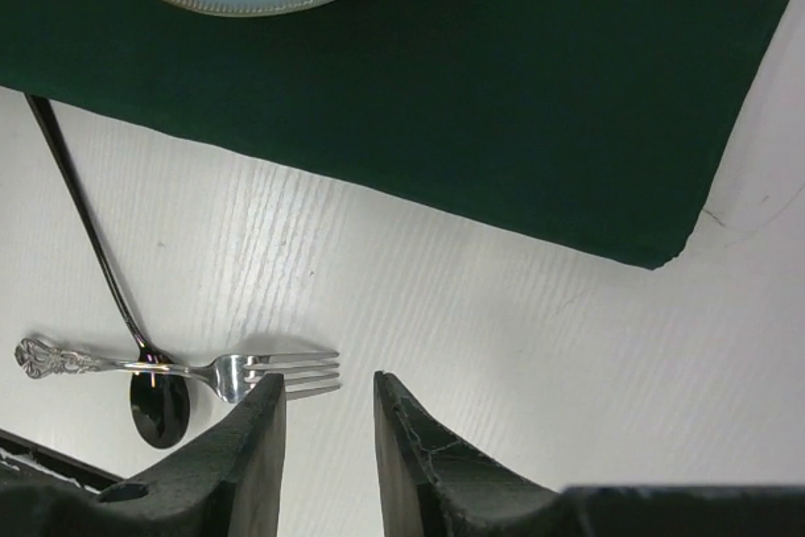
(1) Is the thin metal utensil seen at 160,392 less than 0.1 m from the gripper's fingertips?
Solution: No.
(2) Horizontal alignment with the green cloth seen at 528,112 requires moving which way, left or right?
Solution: Going by the photo, right.
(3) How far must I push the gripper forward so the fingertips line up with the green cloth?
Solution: Looks like 0.138 m.
